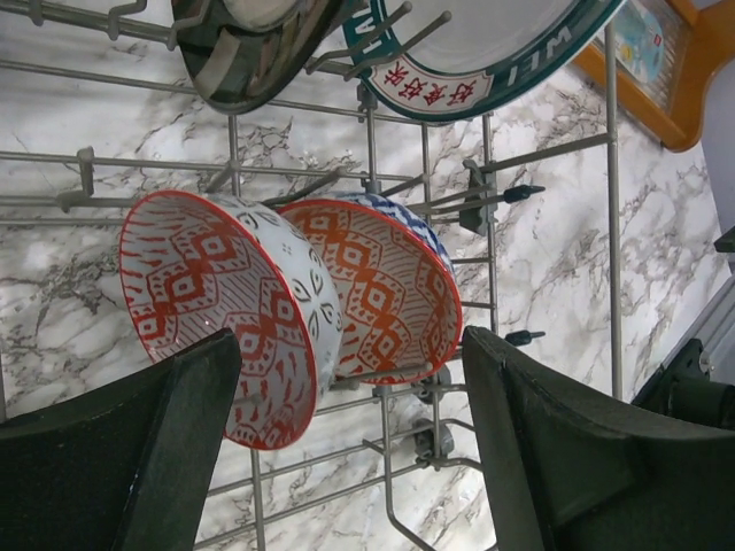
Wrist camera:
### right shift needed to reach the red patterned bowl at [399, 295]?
yes

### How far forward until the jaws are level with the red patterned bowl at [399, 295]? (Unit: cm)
8.6 cm

